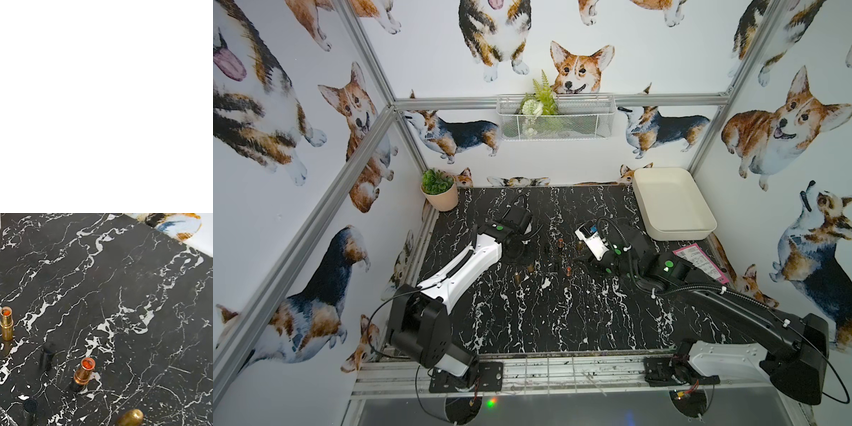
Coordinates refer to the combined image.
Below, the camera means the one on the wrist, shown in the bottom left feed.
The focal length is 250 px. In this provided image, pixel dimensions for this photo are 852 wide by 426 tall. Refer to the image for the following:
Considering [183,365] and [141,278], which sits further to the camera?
[141,278]

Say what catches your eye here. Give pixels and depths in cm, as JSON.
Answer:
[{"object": "black marble table", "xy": [152, 310], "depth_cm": 47.1}]

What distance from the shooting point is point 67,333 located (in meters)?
0.406

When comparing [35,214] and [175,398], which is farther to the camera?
[35,214]

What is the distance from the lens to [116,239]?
554 mm

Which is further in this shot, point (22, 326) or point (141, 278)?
point (141, 278)

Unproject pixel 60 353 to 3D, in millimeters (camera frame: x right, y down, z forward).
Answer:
(-64, 46, 383)

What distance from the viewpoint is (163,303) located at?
48.6 cm

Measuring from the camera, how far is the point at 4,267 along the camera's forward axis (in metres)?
0.453

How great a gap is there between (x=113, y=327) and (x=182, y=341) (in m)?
0.098

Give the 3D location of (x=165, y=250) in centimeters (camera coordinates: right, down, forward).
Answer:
(9.2, -11.2, 56.1)

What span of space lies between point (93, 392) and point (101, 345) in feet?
0.245

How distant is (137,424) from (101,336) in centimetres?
13.8

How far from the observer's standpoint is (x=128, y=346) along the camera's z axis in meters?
0.421

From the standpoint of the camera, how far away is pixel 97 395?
0.362m

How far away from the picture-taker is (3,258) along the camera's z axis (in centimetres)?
46.5

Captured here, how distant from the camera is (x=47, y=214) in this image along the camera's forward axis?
561 millimetres

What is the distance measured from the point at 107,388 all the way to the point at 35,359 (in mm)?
107
